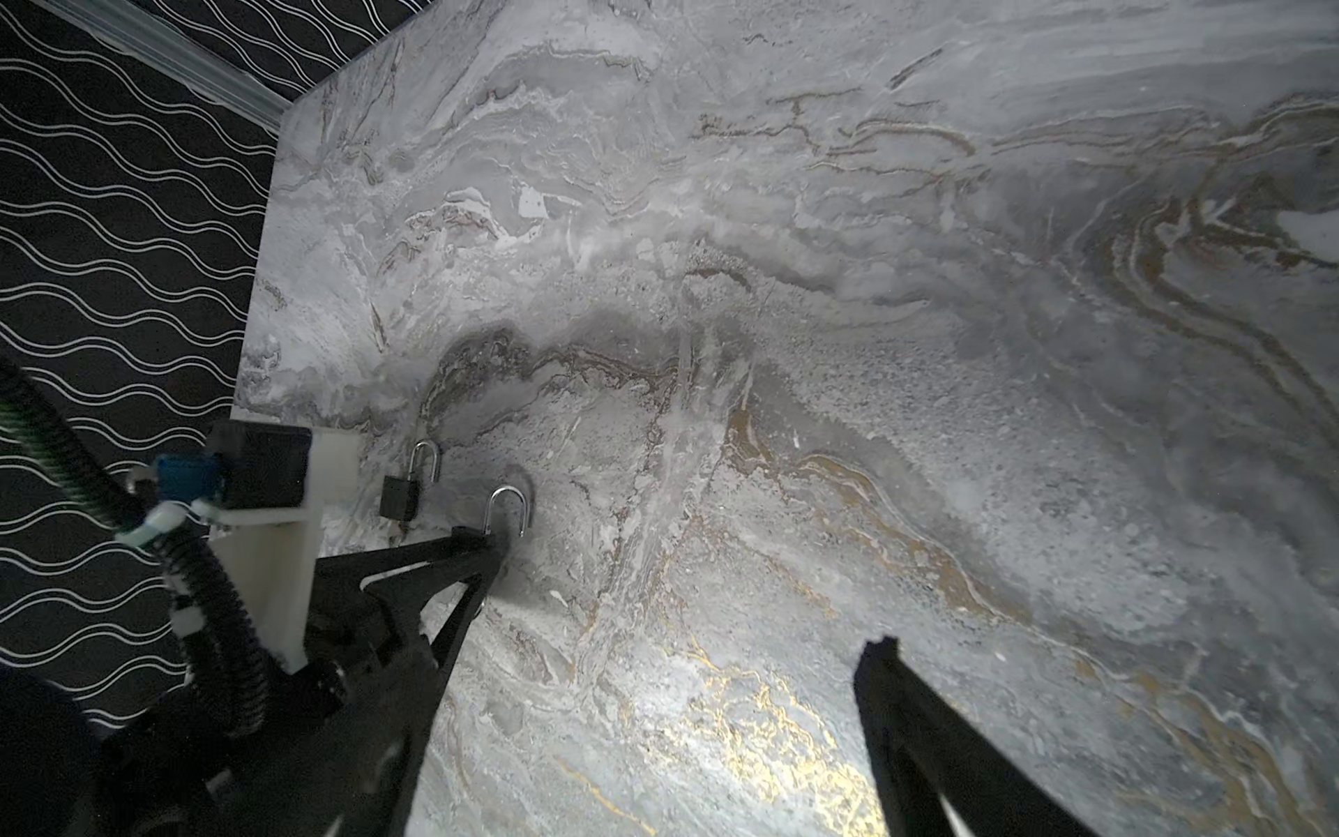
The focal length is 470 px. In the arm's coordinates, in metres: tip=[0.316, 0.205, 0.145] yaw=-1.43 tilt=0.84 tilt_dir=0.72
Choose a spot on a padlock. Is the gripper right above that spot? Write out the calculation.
Padlock: at (397, 486)
Going straight down, the gripper lands at: (800, 585)
Gap right in the image ~ -0.286 m
Gap up in the image ~ 0.051 m
Image right, in the arm's axes = (cos(yaw), sin(yaw)) = (cos(-1.43), sin(-1.43)) = (0.140, -0.990)
Image up, in the arm's axes = (-sin(yaw), cos(yaw)) = (0.990, 0.140)
Move = gap right * image right + gap up * image up = -0.286 * (0.140, -0.990) + 0.051 * (0.990, 0.140) = (0.010, 0.290) m
Goal = tip + move = (0.316, 0.205) + (0.010, 0.290) = (0.326, 0.495) m
Distance to move = sqrt(0.010**2 + 0.290**2) = 0.290 m
Lined up (within 0.02 m)? 0.290 >= 0.02, so no
